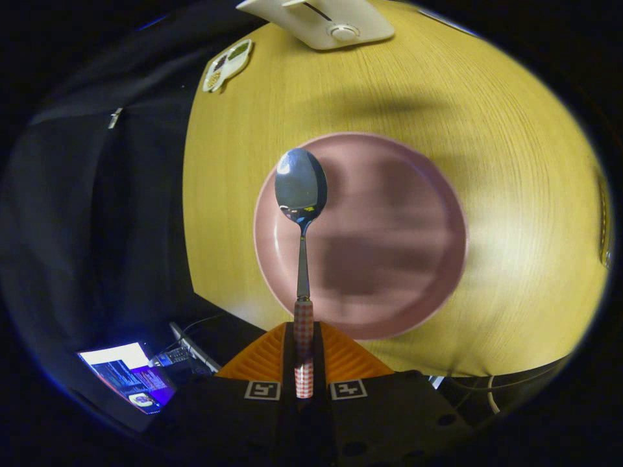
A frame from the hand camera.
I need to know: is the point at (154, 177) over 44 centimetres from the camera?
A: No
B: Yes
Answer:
B: Yes
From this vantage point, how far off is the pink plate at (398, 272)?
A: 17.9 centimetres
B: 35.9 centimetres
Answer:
A: 17.9 centimetres
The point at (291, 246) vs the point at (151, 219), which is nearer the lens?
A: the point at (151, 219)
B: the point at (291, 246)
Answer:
B: the point at (291, 246)
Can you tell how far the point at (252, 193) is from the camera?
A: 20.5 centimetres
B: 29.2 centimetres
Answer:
B: 29.2 centimetres
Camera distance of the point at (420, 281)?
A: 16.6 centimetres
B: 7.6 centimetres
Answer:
A: 16.6 centimetres
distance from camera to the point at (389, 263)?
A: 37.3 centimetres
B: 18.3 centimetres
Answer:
B: 18.3 centimetres
